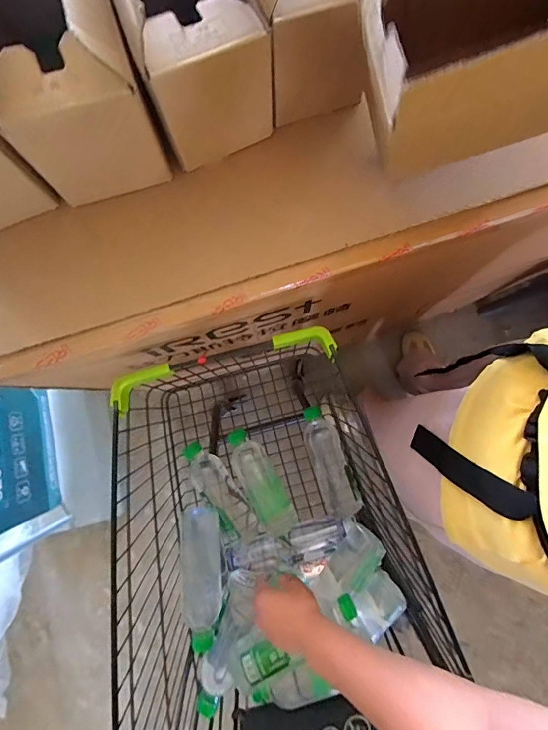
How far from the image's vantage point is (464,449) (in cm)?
43.2

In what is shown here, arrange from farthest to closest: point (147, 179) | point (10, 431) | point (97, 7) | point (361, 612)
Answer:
point (10, 431) → point (361, 612) → point (147, 179) → point (97, 7)

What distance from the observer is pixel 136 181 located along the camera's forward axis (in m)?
0.48

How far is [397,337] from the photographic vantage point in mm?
1224

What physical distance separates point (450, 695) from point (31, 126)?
606mm

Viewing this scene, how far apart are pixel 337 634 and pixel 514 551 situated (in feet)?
0.67

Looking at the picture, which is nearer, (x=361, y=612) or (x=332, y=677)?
(x=332, y=677)

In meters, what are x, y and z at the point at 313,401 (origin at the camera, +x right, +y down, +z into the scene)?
(0.081, 0.062, 0.814)

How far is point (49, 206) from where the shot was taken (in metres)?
0.49

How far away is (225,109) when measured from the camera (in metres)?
0.43

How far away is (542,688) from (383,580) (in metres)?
0.84

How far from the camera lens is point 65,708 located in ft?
3.93

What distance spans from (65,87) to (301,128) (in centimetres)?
29.6

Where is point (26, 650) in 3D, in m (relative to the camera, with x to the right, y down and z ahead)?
(-0.648, 0.727, 1.189)

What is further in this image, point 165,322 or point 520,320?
point 520,320

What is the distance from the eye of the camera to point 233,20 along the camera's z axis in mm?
354

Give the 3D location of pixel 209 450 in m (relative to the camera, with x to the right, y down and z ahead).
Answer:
(-0.121, 0.150, 0.796)

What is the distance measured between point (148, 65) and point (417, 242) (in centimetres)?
36.3

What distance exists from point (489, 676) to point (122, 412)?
4.177 feet

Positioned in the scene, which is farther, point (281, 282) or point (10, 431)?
point (10, 431)

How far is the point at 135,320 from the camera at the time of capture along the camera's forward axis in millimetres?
497

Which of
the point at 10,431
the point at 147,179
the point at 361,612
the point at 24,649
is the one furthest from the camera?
the point at 24,649

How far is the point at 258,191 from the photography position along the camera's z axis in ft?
1.91
